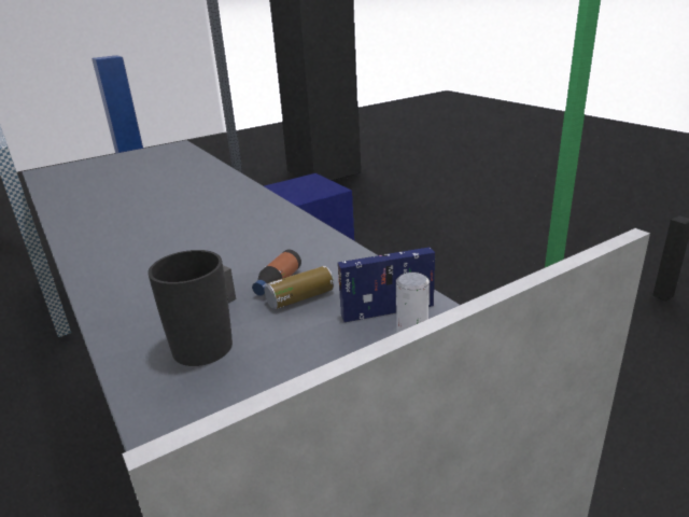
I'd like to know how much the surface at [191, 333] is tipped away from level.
87°
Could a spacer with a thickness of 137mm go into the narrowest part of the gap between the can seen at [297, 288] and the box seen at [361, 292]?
no
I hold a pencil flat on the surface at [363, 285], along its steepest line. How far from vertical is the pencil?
0°
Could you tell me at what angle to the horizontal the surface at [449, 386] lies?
90°
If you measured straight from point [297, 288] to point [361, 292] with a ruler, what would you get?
138mm
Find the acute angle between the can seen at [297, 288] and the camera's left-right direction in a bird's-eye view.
30°
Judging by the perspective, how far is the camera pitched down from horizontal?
27°
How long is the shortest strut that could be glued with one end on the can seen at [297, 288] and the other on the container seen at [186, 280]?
101mm
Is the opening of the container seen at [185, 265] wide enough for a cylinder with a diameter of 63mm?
yes
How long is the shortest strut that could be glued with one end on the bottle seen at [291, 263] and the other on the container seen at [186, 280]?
119mm
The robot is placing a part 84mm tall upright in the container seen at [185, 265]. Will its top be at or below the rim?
yes
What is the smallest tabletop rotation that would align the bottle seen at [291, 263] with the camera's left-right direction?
66°
